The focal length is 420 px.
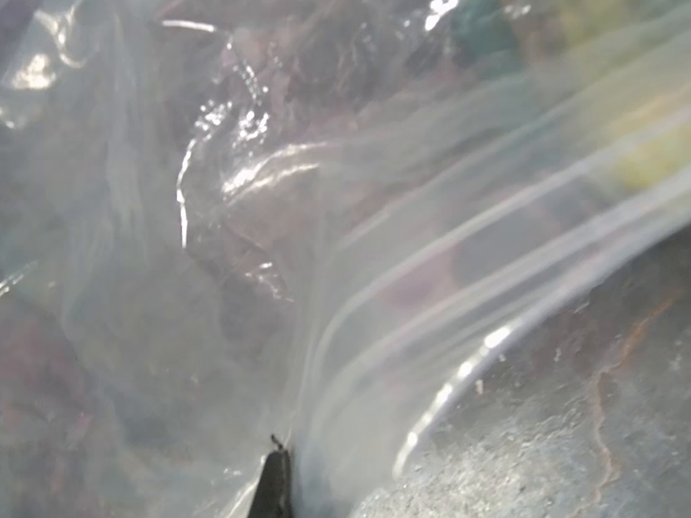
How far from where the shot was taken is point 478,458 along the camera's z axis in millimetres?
222

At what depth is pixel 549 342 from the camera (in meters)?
0.24

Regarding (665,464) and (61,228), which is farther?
(665,464)

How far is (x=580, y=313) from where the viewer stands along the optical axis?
24.7 centimetres

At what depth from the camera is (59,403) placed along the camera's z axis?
0.18 metres

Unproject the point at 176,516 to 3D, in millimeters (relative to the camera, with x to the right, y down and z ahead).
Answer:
(-79, 112, 187)

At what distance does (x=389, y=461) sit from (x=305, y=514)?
5.79 inches

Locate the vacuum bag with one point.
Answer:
(460,219)

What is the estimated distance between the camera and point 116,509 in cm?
18.2

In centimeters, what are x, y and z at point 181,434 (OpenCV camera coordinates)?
(-7.9, 7.9, 19.3)

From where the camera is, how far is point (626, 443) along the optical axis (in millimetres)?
239

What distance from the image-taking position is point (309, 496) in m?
0.08

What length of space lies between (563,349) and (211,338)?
0.608ft

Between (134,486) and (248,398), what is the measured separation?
64 millimetres

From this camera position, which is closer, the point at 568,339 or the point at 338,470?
the point at 338,470

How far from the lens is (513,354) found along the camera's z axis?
23.5cm
